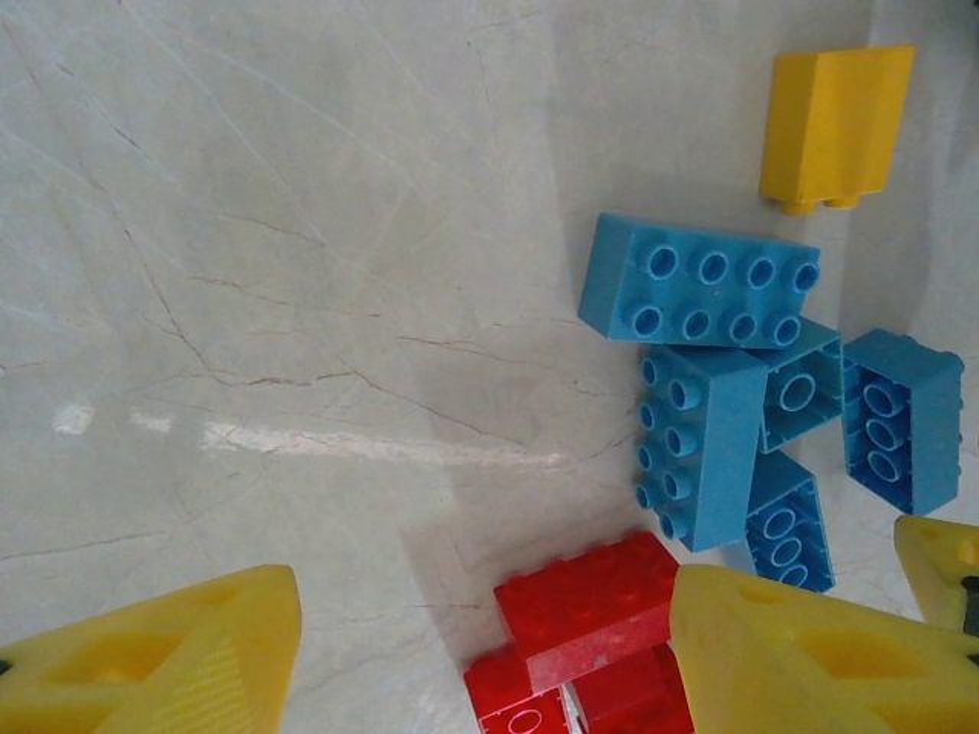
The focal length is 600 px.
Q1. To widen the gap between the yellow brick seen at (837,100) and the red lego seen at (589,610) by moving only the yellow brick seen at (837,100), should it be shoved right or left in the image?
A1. right

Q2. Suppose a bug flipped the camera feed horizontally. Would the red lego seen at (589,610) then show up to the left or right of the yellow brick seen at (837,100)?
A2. right

